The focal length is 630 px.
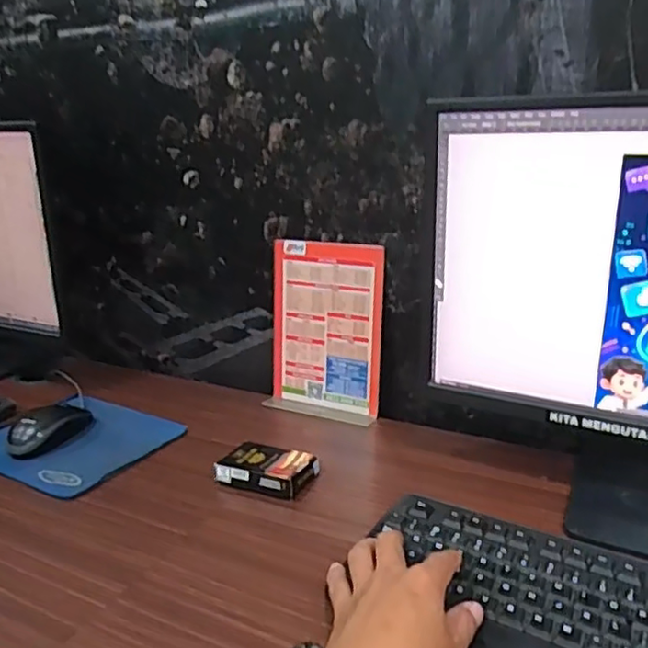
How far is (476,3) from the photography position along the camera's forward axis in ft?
2.063

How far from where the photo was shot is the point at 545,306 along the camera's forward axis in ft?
1.885

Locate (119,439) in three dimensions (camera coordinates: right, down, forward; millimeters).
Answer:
(-238, 135, 736)

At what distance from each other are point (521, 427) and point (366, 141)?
1.252 ft

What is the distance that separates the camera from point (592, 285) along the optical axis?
1.795ft

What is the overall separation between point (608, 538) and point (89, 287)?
0.814 m

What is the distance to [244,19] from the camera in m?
0.751

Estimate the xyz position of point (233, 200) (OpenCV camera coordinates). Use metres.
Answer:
(-0.119, -0.162, 0.831)

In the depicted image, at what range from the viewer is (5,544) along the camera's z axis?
0.570 metres

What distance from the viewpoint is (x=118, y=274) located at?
3.207 ft

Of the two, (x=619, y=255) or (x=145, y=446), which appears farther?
(x=145, y=446)

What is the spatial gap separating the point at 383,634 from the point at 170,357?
0.682 meters

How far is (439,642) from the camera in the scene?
37.3 centimetres

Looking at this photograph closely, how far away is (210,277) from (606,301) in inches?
20.88

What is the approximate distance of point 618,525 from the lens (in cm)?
55.1

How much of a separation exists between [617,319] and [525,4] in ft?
1.033

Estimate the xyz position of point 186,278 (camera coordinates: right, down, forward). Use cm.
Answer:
(-20.0, -6.5, 92.0)

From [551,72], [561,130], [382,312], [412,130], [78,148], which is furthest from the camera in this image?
[78,148]

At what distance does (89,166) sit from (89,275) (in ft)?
0.554

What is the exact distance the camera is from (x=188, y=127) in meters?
0.835

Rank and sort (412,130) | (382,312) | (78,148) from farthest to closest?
(78,148), (382,312), (412,130)

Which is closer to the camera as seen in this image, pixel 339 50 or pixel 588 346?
pixel 588 346
